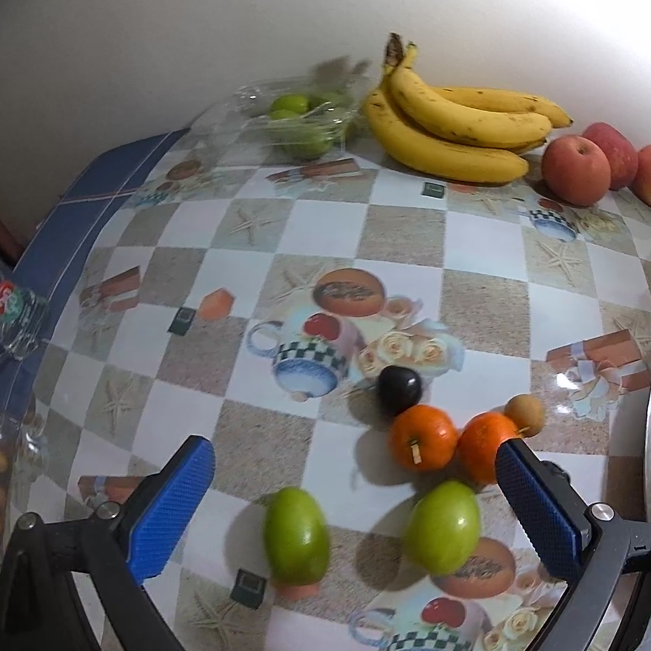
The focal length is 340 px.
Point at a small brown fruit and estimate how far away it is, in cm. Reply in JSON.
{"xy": [523, 415], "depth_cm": 17.0}
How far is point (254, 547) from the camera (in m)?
0.171
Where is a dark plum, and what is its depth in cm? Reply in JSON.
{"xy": [398, 389], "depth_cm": 18.7}
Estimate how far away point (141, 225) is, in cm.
30.1
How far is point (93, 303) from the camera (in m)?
0.271
